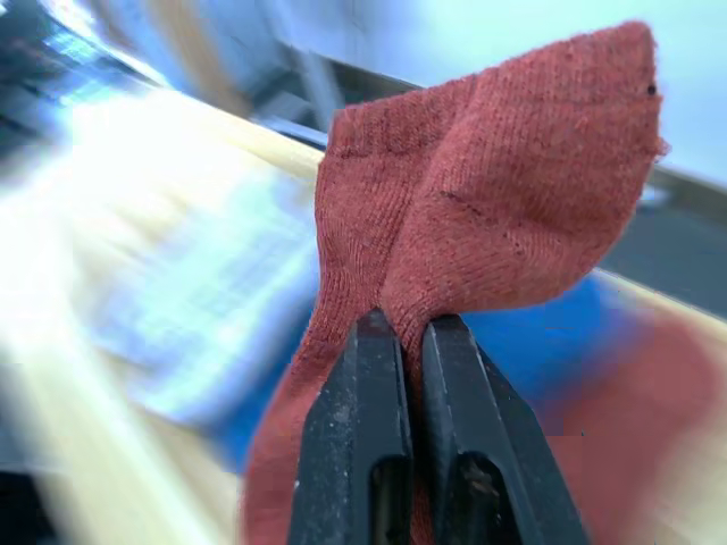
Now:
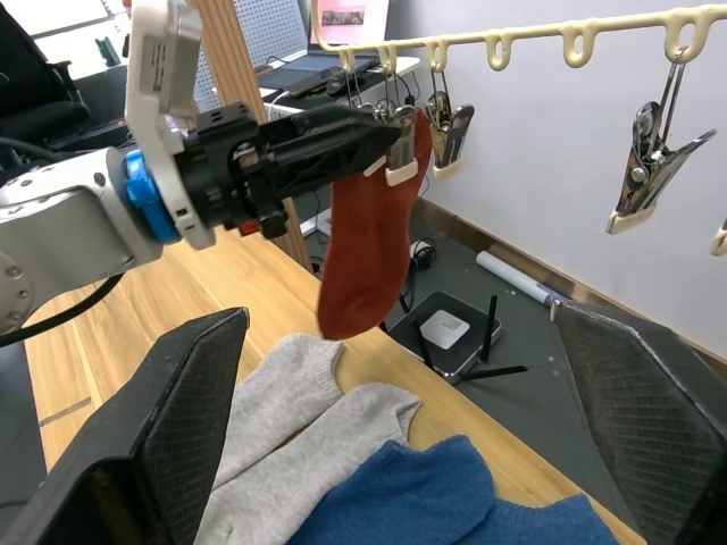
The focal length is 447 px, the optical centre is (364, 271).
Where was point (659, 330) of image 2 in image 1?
on the gripper
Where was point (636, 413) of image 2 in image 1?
on the gripper
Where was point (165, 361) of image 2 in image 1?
on the gripper
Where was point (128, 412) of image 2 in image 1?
on the gripper
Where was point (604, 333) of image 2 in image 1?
on the gripper
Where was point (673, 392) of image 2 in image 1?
on the gripper
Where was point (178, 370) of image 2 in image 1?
on the gripper
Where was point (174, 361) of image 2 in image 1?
on the gripper
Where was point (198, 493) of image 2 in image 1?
on the gripper
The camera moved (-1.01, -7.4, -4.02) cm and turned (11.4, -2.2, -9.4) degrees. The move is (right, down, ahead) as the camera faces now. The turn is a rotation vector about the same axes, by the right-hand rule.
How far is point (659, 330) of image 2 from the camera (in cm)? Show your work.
Match in image 1: it moves with the camera, so can't triangulate
Depth by eye ≈ 7.7 cm
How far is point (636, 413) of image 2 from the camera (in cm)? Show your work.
Match in image 1: it moves with the camera, so can't triangulate
Depth by eye ≈ 7.5 cm
